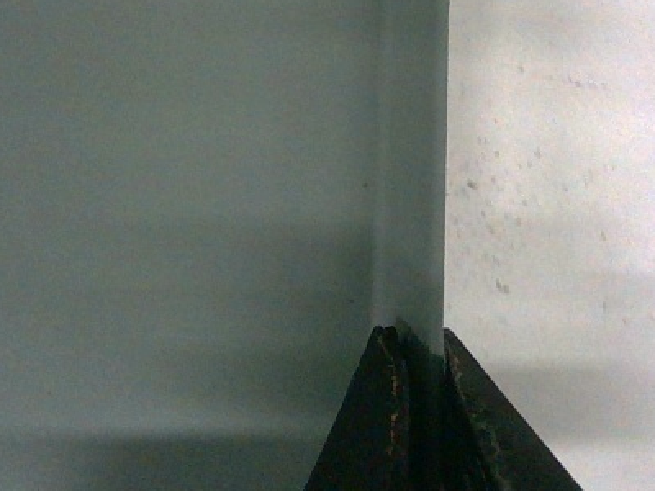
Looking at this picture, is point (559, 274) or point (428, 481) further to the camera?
point (559, 274)

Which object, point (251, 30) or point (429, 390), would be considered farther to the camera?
point (251, 30)

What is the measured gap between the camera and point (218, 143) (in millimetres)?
111

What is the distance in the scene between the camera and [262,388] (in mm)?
108

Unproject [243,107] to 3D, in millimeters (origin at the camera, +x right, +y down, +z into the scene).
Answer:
(-15, -24, 111)

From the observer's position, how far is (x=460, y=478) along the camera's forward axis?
0.077m

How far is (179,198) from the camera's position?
0.111 metres

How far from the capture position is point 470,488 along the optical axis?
7.3 cm

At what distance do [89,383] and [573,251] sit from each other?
0.281 ft

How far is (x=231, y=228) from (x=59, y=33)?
4.7 centimetres

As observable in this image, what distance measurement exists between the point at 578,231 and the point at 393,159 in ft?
0.118

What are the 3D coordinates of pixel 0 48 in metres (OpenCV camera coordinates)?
(-0.058, -0.035, 0.114)

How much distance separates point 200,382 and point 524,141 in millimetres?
71

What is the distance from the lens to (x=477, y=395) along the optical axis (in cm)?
8.3

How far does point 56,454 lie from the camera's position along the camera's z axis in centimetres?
10.8

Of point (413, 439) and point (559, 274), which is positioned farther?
point (559, 274)

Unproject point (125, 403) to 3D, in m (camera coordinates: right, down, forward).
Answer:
(-0.033, 0.025, 0.109)

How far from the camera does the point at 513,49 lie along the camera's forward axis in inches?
4.83

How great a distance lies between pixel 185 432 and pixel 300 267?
0.032m

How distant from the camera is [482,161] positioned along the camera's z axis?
0.388 feet
